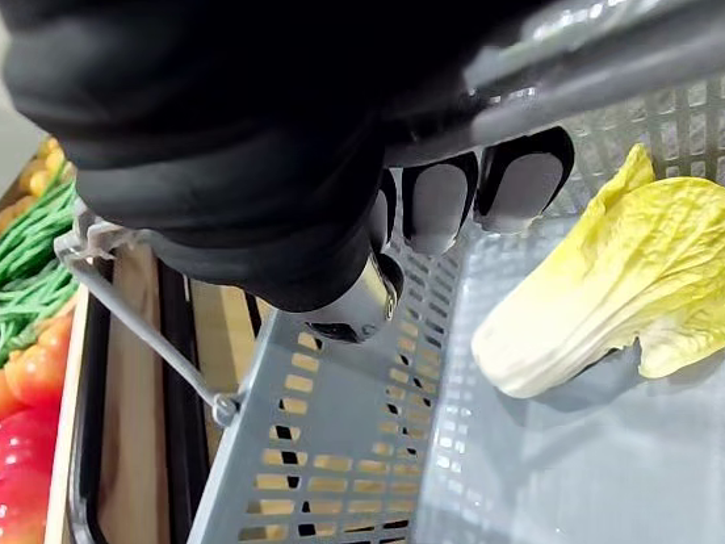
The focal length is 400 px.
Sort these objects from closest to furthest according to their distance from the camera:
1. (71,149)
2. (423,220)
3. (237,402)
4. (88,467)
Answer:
(71,149) < (423,220) < (237,402) < (88,467)

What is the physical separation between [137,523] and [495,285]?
33.2 centimetres

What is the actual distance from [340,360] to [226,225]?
0.621 feet

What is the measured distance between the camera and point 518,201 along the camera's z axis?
0.104 meters

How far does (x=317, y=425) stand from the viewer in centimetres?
22.4

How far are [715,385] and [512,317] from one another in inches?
4.64

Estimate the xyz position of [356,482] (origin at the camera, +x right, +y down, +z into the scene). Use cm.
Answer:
(-0.4, 13.7, 25.0)

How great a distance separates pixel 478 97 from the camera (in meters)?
0.064

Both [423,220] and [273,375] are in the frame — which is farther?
[273,375]

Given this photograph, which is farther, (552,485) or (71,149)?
(552,485)

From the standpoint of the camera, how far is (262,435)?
0.202 metres

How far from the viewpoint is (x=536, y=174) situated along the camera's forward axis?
0.316ft

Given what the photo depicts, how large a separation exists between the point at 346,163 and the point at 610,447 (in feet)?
0.954

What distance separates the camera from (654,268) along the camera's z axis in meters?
0.215

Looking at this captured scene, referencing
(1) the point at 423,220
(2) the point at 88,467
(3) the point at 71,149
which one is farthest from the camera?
(2) the point at 88,467

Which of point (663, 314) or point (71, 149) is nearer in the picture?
point (71, 149)

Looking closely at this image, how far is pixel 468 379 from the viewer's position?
0.320 m

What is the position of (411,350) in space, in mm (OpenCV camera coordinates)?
(38, 60, 302)

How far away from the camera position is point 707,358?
23.3cm

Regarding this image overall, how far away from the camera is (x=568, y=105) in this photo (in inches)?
2.43

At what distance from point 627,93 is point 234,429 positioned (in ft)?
0.648

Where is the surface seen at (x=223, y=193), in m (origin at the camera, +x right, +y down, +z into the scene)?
(-0.019, -0.011, 0.056)

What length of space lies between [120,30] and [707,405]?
31.3 cm
